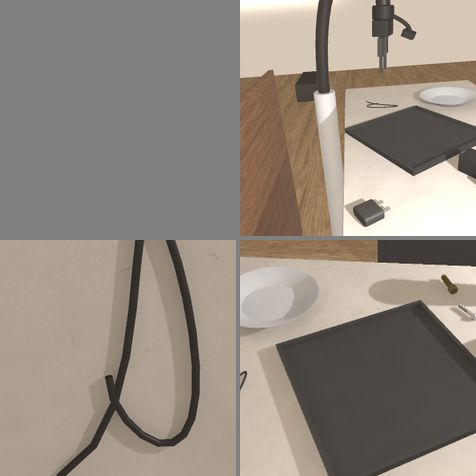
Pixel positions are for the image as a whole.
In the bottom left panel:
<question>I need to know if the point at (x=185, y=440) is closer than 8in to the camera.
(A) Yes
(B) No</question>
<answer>(B)</answer>
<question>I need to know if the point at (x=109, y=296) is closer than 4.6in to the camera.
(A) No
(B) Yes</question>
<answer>(A)</answer>
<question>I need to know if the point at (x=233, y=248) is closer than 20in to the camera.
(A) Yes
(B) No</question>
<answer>(A)</answer>
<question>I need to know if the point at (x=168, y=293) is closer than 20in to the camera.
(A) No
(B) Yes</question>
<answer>(B)</answer>
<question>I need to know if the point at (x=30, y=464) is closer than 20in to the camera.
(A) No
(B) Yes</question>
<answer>(B)</answer>
